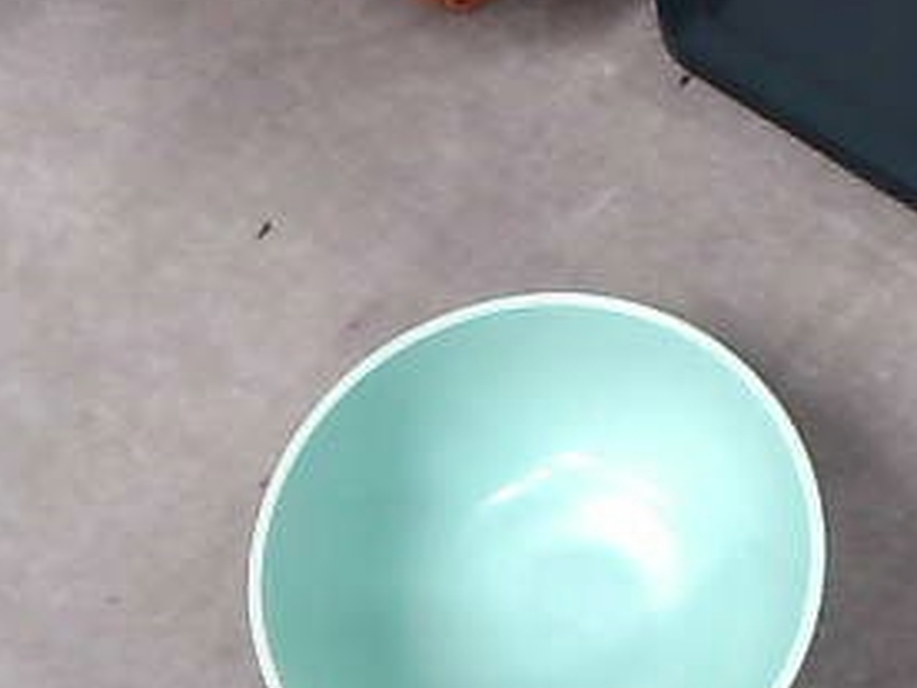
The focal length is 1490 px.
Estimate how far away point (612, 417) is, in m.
0.35
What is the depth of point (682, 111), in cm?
39.6
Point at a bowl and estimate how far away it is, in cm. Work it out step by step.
Location: (533, 566)
Opposite edges: (260, 515), (815, 620)
Size in pixels = sqrt((815 - 260)^2 + (620 - 515)^2) = 565 px
Real size: about 12.3 cm
Distance from the camera = focal length * real size / size in pixels = 1490 * 12.3 / 565 = 32.4 cm
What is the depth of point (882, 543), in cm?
34.3
